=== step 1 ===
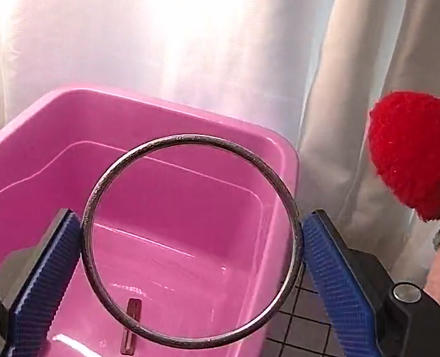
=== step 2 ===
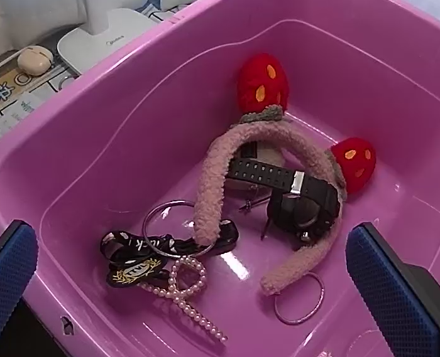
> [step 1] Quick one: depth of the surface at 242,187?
382 mm
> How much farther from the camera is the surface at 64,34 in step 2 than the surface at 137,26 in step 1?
119 mm
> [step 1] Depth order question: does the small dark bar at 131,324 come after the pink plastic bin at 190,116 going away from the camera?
nope
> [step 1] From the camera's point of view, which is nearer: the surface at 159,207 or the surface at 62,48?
the surface at 62,48
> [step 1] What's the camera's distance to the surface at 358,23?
254 mm
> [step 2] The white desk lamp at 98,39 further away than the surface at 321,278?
yep
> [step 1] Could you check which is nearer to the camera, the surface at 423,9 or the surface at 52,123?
the surface at 423,9
